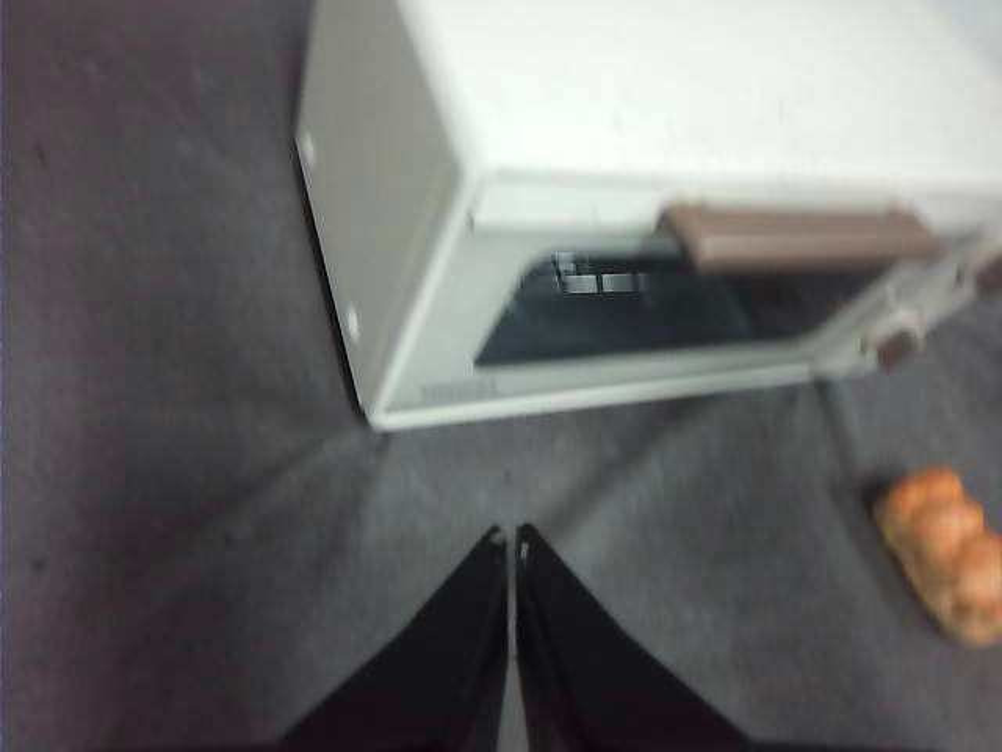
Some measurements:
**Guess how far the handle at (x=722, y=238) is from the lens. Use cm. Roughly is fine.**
I'd estimate 25 centimetres.

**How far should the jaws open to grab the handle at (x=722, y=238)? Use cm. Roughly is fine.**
About 2 centimetres, judging by the image.

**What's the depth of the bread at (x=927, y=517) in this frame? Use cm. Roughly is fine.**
It's 45 centimetres away.

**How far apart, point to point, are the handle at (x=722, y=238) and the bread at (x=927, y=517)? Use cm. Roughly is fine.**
Estimated: 30 centimetres.

